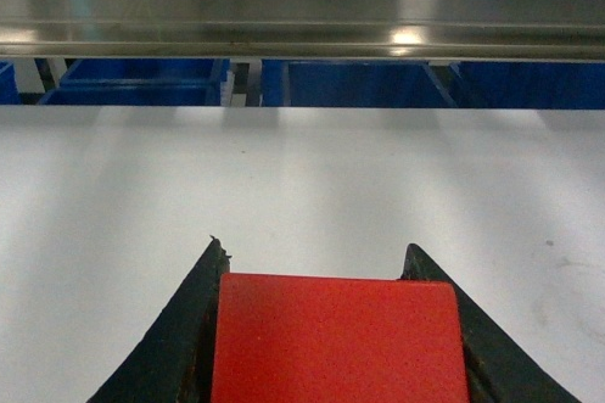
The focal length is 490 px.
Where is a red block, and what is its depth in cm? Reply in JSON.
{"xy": [320, 353], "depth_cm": 6.6}
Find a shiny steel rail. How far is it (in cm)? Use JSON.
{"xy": [152, 16], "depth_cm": 39.7}
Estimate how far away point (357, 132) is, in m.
0.478
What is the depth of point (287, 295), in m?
0.071
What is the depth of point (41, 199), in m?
0.407
